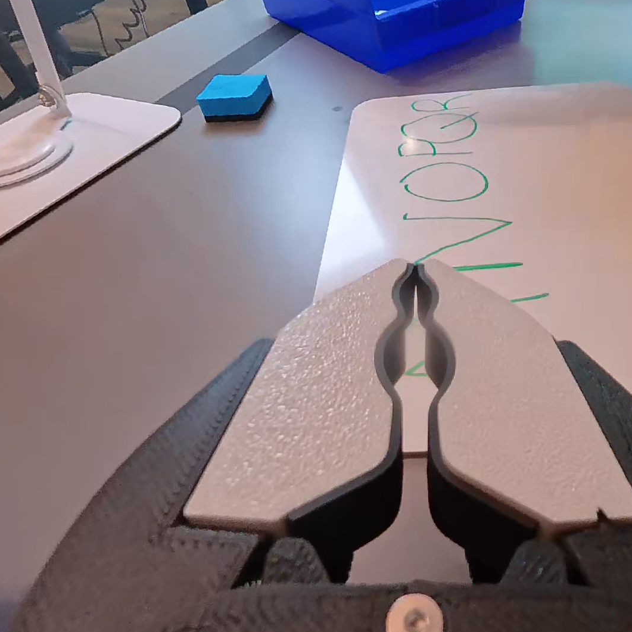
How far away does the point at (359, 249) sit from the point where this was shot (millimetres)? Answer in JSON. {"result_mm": 283}
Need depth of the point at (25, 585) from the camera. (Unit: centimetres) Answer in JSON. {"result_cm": 20.5}
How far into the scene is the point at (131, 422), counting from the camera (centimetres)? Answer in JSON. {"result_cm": 24.2}
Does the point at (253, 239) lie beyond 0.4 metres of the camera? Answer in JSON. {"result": false}
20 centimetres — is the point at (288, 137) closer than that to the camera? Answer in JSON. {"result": false}
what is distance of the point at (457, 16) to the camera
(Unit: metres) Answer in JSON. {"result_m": 0.426}
